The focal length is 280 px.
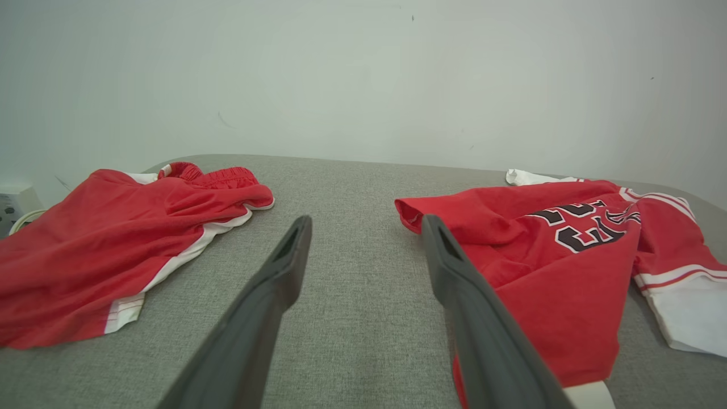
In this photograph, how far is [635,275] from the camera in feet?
0.778

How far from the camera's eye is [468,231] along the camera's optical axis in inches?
9.56

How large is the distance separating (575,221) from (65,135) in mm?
981

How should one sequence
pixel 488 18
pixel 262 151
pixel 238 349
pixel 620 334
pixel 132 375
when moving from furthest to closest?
pixel 262 151, pixel 488 18, pixel 620 334, pixel 132 375, pixel 238 349

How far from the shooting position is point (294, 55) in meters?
0.544

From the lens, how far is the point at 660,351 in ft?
0.646

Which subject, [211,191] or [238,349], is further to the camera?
[211,191]

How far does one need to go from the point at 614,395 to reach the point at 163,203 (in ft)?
1.269

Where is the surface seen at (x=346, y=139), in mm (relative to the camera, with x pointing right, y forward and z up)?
(-36, 625, 176)

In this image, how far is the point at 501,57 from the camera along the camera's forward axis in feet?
1.801

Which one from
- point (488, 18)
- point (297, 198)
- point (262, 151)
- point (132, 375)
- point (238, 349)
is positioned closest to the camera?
point (238, 349)

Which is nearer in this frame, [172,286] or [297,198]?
[172,286]

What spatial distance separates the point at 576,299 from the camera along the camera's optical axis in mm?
189

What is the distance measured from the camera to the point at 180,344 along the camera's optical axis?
0.600ft

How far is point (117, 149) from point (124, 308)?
623mm

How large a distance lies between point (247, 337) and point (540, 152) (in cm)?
76.3

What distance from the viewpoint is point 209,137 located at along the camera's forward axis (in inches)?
24.11

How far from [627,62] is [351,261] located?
74.8 centimetres

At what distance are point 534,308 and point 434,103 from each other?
51.5 cm

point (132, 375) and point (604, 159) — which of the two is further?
point (604, 159)

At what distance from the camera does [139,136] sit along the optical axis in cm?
60.4

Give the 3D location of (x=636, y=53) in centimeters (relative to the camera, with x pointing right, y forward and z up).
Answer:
(58.4, 53.8, 34.7)

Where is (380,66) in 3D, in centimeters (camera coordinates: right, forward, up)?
(3.8, 55.6, 30.8)
